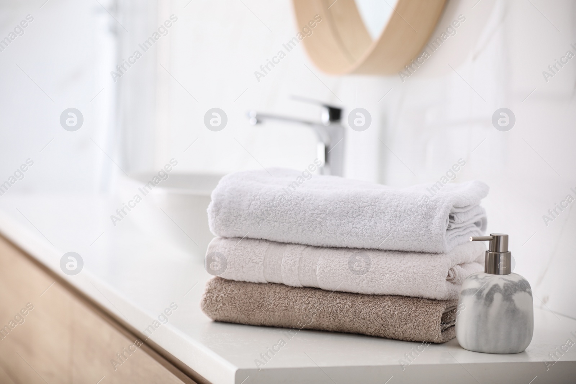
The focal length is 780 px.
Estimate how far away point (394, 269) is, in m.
0.894
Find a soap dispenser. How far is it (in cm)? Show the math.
Pixel: (495, 305)
Edge pixels: (494, 353), (497, 233)
Size in the image = sqrt((497 - 494)**2 + (353 - 233)**2) = 120 px
True size ~ 13.4 cm
Depth = focal length * true size / size in the image = 780 * 13.4 / 120 = 87.1 cm
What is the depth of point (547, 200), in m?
1.054
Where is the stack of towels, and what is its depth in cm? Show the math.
Pixel: (341, 254)
Edge pixels: (208, 250), (482, 259)
Size in the image = sqrt((482 - 208)**2 + (259 - 250)**2) = 274 px
True size ~ 32.7 cm
Depth = focal length * true size / size in the image = 780 * 32.7 / 274 = 93.1 cm
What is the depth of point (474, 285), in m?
0.870
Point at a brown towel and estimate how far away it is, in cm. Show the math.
Pixel: (330, 310)
Edge pixels: (202, 297), (454, 322)
Size in the image = sqrt((454 - 202)**2 + (322 - 297)**2) = 253 px
True size ~ 30.2 cm
Depth = focal length * true size / size in the image = 780 * 30.2 / 253 = 93.1 cm
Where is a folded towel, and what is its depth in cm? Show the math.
Pixel: (346, 212)
Edge pixels: (210, 203), (484, 219)
Size in the image = sqrt((484 - 210)**2 + (219 - 203)**2) = 274 px
True size ~ 32.9 cm
Depth = focal length * true size / size in the image = 780 * 32.9 / 274 = 93.7 cm
